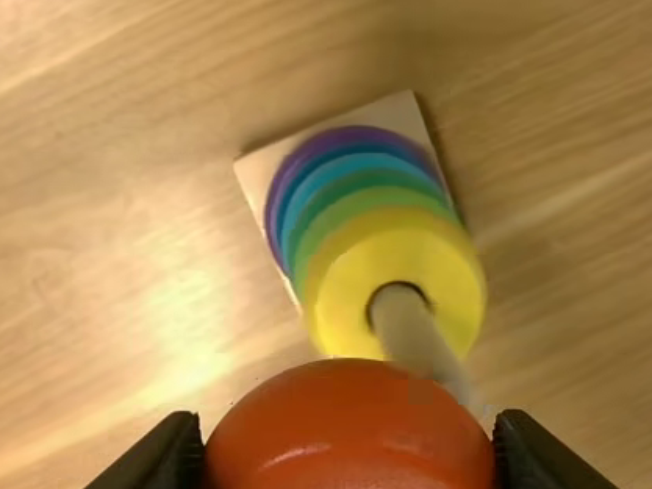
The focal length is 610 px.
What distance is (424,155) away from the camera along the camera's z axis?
0.26 m

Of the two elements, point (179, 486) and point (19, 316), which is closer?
point (179, 486)

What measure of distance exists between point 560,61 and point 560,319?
0.422 feet

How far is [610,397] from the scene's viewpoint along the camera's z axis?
326 mm

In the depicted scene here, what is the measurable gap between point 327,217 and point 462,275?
43 mm

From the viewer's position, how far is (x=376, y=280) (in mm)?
159

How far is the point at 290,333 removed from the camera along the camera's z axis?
30.8 cm

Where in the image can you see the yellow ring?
[333, 294]

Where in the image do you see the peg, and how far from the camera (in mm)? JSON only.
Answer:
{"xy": [410, 325], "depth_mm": 141}

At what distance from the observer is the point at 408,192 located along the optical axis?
184 mm

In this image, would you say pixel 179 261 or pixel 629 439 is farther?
pixel 629 439

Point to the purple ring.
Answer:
(349, 136)

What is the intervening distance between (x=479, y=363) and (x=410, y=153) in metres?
0.14

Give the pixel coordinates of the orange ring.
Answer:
[252,466]

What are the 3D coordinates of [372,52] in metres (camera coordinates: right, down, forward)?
(0.021, -0.087, 0.273)

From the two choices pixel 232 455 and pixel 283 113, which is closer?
pixel 232 455

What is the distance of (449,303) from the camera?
163mm

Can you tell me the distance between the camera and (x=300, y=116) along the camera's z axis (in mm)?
279

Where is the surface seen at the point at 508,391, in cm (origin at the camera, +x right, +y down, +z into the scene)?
(9.6, 7.7, 32.2)

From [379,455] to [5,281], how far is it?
0.27 metres

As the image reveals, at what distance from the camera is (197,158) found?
0.928 feet
